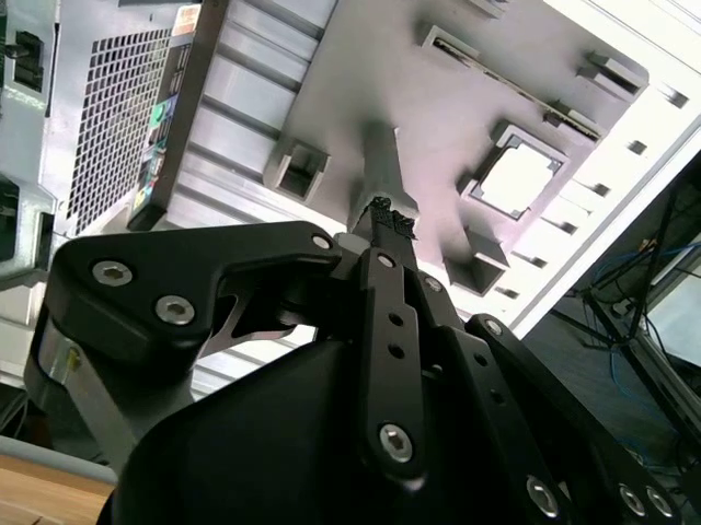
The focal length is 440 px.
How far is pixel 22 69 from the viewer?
0.16m

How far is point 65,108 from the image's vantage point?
176mm

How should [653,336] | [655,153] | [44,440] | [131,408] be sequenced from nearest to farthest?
[131,408] < [655,153] < [653,336] < [44,440]

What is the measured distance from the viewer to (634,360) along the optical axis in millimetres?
1026

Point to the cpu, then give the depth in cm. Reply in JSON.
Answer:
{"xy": [515, 181], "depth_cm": 32.9}

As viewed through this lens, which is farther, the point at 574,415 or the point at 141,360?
the point at 574,415

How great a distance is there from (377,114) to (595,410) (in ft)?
5.98

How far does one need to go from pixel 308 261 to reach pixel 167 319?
45mm

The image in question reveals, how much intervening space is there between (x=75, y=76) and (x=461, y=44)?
0.720ft

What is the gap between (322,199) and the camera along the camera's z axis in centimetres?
36.2

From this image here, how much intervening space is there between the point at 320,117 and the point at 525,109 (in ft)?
0.49

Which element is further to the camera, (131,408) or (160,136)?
(160,136)

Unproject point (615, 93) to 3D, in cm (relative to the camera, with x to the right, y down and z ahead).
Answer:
(18.0, -11.3, 29.0)

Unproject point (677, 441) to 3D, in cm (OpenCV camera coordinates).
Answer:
(136.9, 75.5, 178.8)

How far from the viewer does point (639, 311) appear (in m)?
1.09

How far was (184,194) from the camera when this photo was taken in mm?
370

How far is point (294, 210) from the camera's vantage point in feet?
1.22

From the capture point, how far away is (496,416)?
0.255 feet
